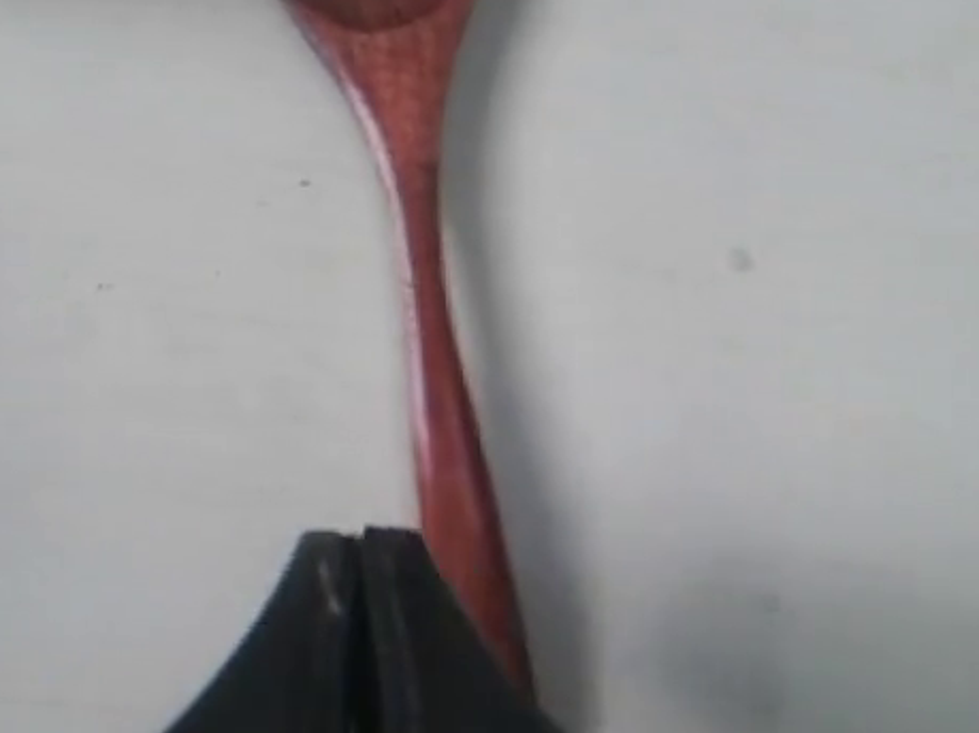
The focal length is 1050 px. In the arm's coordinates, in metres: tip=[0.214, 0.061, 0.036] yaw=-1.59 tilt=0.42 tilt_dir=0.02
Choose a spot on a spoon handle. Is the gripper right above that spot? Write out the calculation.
Spoon handle: at (463, 533)
Where the gripper would land: (363, 540)
Error right in the picture ~ 0.016 m
Error up in the picture ~ 0.002 m
Picture right, in the arm's axes = (cos(yaw), sin(yaw)) = (cos(-1.59), sin(-1.59)) = (-0.019, -1.000)
Picture up, in the arm's axes = (-sin(yaw), cos(yaw)) = (1.000, -0.019)
Move = error right * picture right + error up * picture up = 0.016 * (-0.019, -1.000) + 0.002 * (1.000, -0.019) = (0.002, -0.016) m
Goal = tip + move = (0.214, 0.061) + (0.002, -0.016) = (0.216, 0.045) m
Distance to move = sqrt(0.002**2 + (-0.016)**2) = 0.016 m
Lined up (within 0.02 m)? 0.016 < 0.02, so yes
